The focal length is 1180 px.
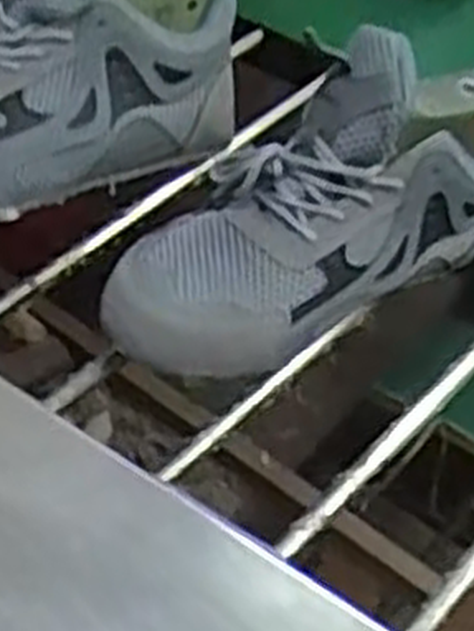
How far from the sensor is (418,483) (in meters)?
1.05

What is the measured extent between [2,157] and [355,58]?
19.8 cm

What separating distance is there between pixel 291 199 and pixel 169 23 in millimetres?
170

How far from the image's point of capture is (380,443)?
0.61m

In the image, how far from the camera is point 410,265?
2.159 feet

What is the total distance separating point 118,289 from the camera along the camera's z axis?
0.60m

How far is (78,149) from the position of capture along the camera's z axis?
2.255 feet

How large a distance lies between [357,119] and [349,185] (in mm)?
34

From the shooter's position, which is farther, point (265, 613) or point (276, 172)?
point (276, 172)

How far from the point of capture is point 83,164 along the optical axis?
69.4cm

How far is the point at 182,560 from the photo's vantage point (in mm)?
494

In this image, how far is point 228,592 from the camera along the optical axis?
483 mm

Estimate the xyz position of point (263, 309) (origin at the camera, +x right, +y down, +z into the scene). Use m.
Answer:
(0.013, -0.002, 0.604)

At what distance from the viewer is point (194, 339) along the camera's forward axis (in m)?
0.60

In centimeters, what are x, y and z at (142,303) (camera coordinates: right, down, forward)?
(-4.7, -0.6, 59.6)

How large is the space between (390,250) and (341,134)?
73 millimetres

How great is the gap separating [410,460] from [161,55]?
0.47 metres

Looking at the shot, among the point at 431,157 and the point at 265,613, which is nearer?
the point at 265,613

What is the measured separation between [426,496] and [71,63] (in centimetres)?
54.5

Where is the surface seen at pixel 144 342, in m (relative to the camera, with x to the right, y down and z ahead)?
(-0.047, 0.014, 0.607)
